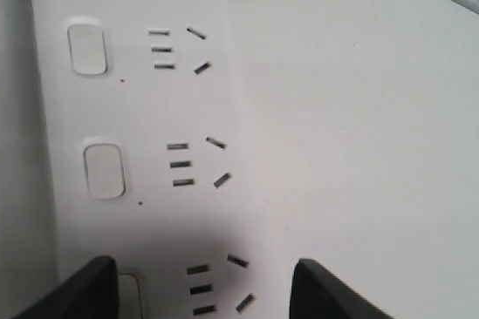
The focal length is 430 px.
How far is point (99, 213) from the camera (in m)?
0.137
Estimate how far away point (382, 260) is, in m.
0.206
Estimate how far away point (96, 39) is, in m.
0.150
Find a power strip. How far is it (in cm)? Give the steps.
Position in the image: (136, 73)
Endpoints: (56, 224), (258, 196)
Apparent size = √((258 − 56)² + (224 − 196)²) = 204 px
Real size ≈ 7.1 cm
Distance = focal length × real size ÷ apparent size = 430 × 7.1 ÷ 204 = 15.0 cm
